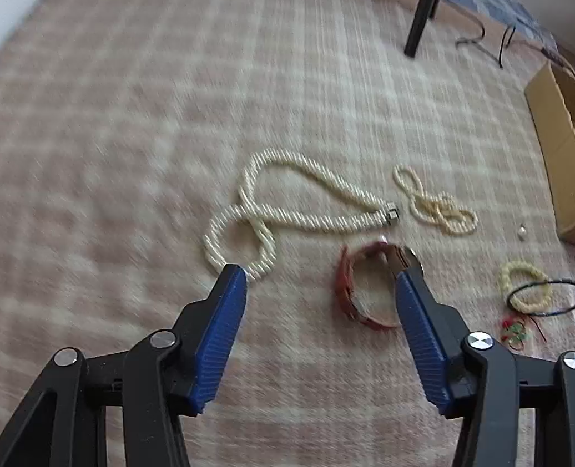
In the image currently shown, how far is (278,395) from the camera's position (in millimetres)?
192

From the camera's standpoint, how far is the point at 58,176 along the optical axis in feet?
0.688

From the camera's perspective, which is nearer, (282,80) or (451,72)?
(282,80)

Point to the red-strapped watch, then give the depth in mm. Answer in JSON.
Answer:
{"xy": [370, 287], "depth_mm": 228}

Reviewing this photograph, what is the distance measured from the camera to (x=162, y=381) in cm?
6.8

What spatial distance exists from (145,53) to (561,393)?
35.7cm

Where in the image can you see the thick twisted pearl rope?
(273, 214)

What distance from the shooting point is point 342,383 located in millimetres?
201

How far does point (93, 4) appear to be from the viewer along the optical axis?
0.286m

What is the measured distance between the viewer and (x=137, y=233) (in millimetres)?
210

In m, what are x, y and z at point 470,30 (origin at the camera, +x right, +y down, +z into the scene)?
(0.293, -0.321, 0.420)

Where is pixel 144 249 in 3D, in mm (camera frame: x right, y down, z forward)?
(-92, 13, 208)

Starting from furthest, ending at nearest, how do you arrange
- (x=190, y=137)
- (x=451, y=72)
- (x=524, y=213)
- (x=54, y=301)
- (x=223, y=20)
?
(x=451, y=72) > (x=223, y=20) > (x=524, y=213) > (x=190, y=137) > (x=54, y=301)

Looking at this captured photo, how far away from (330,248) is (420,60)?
0.893ft

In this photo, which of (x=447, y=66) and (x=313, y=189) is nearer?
(x=313, y=189)

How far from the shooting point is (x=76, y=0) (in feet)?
0.932

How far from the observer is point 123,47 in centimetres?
26.7

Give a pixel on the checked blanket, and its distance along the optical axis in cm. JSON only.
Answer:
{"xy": [95, 170], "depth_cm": 21.8}

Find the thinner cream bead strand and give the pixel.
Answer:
(437, 203)

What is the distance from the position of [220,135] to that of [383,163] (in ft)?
0.441

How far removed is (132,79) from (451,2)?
539 mm
